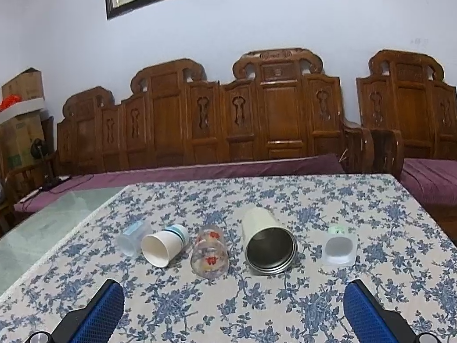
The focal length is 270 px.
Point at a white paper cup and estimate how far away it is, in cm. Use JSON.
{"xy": [160, 247], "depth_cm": 50.3}
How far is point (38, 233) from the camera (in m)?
0.731
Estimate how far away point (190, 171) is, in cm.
148.8
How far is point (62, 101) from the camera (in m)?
1.794
